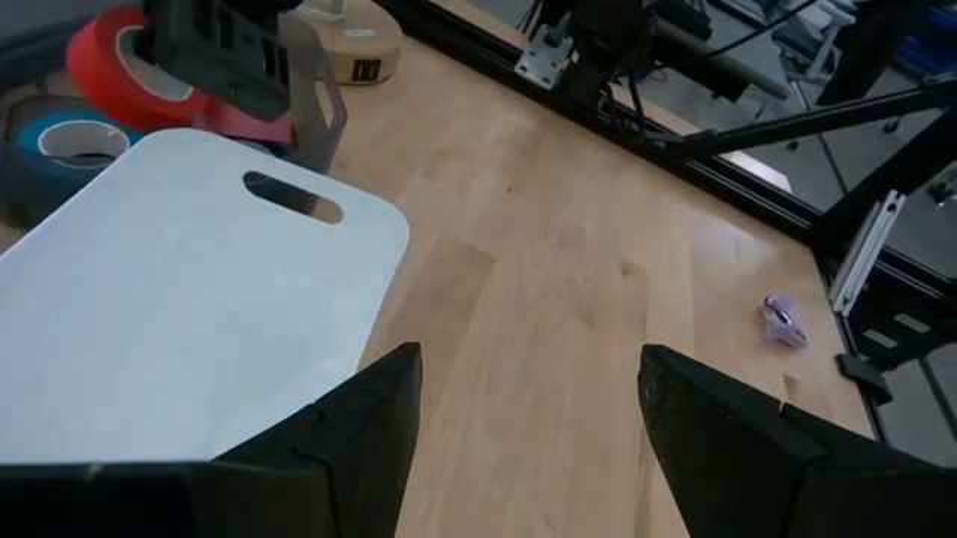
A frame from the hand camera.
The bright blue tape roll at 65,135 is located 32.2 centimeters from the end effector's fingertips.
